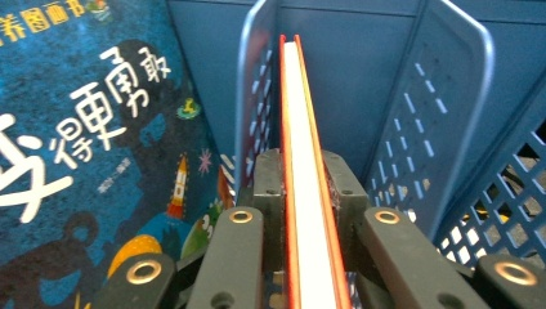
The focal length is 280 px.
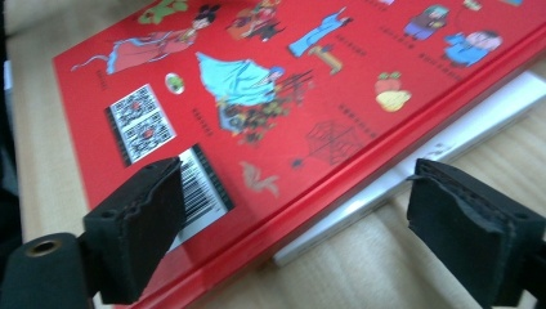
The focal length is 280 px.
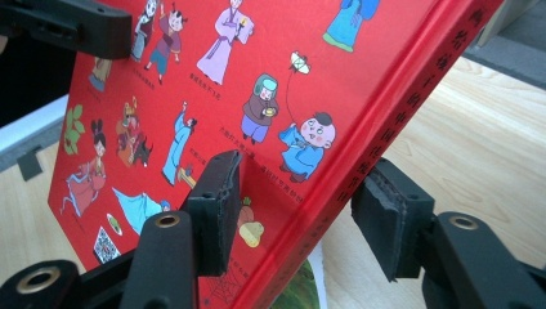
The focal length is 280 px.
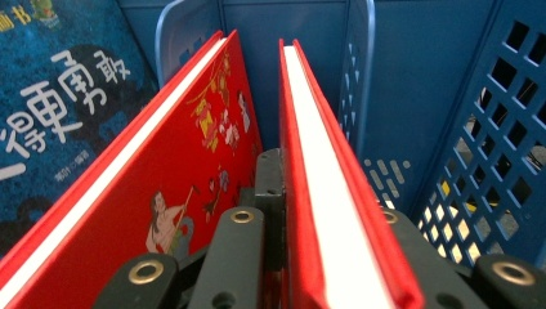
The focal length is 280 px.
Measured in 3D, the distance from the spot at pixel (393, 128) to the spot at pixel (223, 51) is 14.1cm.
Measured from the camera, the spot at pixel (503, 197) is 14.5cm away.
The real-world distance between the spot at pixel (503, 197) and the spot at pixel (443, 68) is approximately 8.7cm.
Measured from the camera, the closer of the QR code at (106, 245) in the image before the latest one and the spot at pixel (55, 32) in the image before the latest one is the spot at pixel (55, 32) in the image before the latest one.
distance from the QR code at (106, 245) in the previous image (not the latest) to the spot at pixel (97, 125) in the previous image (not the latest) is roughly 7.4cm
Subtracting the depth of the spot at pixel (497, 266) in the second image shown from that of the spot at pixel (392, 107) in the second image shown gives 5.0cm.
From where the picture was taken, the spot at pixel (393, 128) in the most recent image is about 21.5cm away.
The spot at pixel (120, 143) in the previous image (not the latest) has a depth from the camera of 15.4cm.
